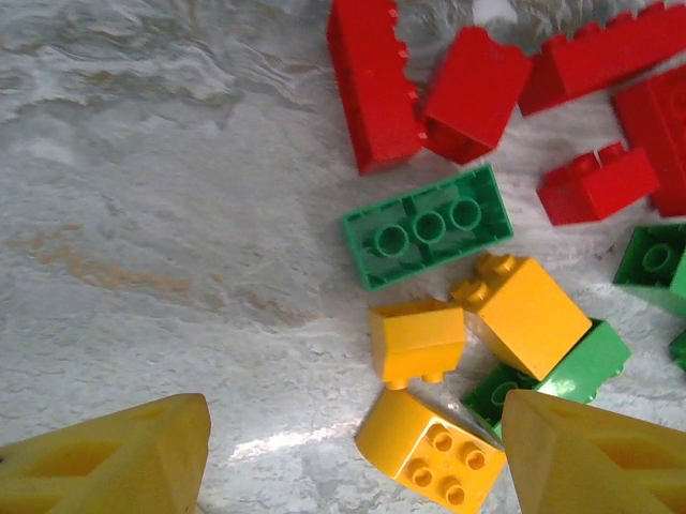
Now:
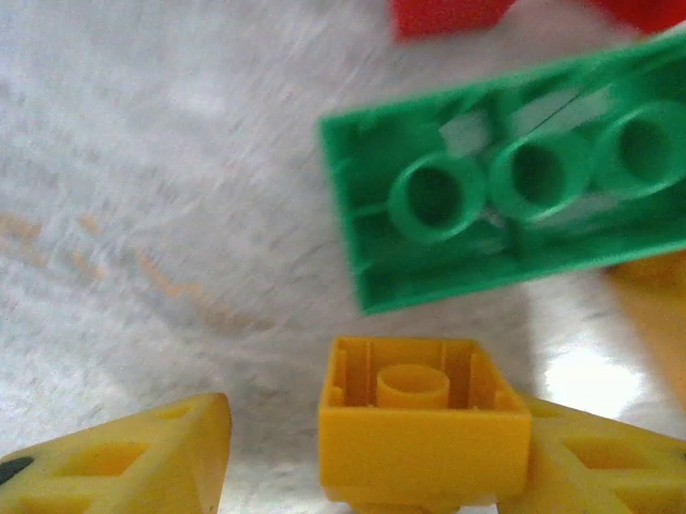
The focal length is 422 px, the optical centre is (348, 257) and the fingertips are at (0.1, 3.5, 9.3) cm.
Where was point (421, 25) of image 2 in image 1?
[370, 170]
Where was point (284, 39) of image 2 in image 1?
[309, 180]
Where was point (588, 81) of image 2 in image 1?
[443, 187]
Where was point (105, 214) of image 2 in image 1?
[226, 270]
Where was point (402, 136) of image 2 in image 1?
[373, 216]
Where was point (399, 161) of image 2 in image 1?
[374, 227]
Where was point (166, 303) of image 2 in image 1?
[261, 313]
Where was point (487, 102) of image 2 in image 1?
[405, 200]
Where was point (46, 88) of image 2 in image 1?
[192, 213]
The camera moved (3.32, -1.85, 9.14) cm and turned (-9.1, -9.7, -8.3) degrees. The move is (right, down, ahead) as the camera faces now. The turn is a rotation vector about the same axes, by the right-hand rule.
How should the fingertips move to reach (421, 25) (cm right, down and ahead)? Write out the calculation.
In image 1: (370, 170)
Lens distortion: small
Without the rotation = (370, 170) rotated by (9.1, 9.7, 8.3) degrees = (464, 104)
Shift in y = 104 - 25 = 79 px
Pixels from centre = 104 - 257 = -153 px
Depth = (focal length · move down - pixels from centre · move ahead) / shift = (422 · (-1.85) - (-153) · 9.14) / 79 = (-780.7 - (-1398.42)) / 79 = 617.72 / 79 = 7.8 cm
Right of the camera = (x - centre x) · depth / focal length = (421 - 348) · 7.8 / 422 = 1.3 cm
Down from the camera = (y - centre y) · depth / focal length = (25 - 257) · 7.8 / 422 = -4.3 cm
From the fingertips = (right, down, depth) - fingertips = (1.3, -4.3, 7.8) - (0.1, 3.5, 9.3) = (1.2, -7.8, -1.5) cm
Is that point where the fingertips would close? no
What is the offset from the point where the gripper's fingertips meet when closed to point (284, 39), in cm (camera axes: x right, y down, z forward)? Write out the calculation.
In image 1: (309, 180)
Lens distortion: small
Without the rotation = (309, 180) rotated by (9.1, 9.7, 8.3) degrees = (397, 108)
Shift in x = 397 - 284 = 113 px
Pixels from centre = 397 - 348 = 49 px
Depth = (focal length · move right - pixels from centre · move ahead) / shift = (422 · 3.32 - 49 · 9.14) / 113 = (1401.04 - 447.86) / 113 = 953.18 / 113 = 8.4 cm
Right of the camera = (x - centre x) · depth / focal length = (284 - 348) · 8.4 / 422 = -1.3 cm
Down from the camera = (y - centre y) · depth / focal length = (39 - 257) · 8.4 / 422 = -4.3 cm
From the fingertips = (right, down, depth) - fingertips = (-1.3, -4.3, 8.4) - (0.1, 3.5, 9.3) = (-1.4, -7.8, -0.9) cm
Is that point where the fingertips would close? no
